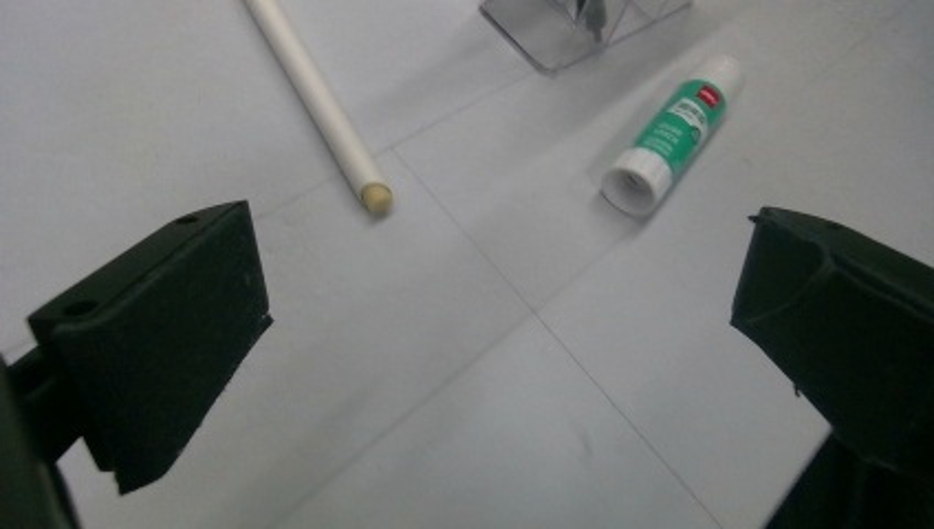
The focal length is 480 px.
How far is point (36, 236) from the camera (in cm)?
16.5
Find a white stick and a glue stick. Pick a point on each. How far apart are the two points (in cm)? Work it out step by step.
White stick: pixel (351, 155), depth ≈ 18.7 cm
Glue stick: pixel (644, 173), depth ≈ 19.0 cm
Difference in the image plane ≈ 11.6 cm
Depth difference = 19.0 - 18.7 = 0.3 cm
Total distance = √(difference in the image plane² + depth difference²) = √(11.6² + 0.3²) = 11.6 cm
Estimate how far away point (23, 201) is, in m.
0.169
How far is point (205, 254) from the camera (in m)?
0.072
